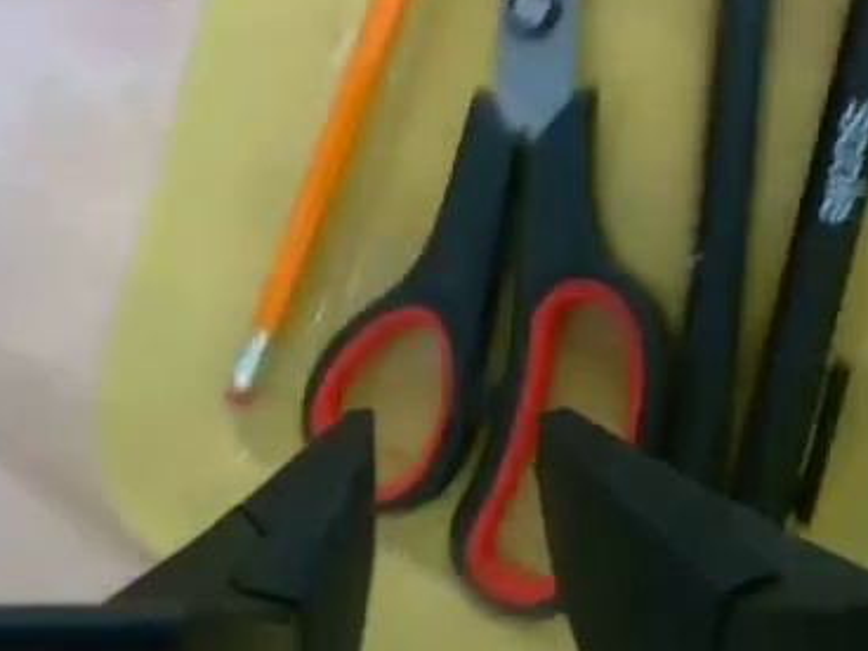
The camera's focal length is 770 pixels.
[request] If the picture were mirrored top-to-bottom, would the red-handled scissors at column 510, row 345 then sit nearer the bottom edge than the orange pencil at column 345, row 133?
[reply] no
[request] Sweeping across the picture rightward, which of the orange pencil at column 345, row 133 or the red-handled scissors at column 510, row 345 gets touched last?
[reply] the red-handled scissors
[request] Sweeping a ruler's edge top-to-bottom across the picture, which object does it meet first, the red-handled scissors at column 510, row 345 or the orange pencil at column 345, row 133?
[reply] the orange pencil
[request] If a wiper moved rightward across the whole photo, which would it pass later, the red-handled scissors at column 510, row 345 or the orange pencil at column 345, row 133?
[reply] the red-handled scissors
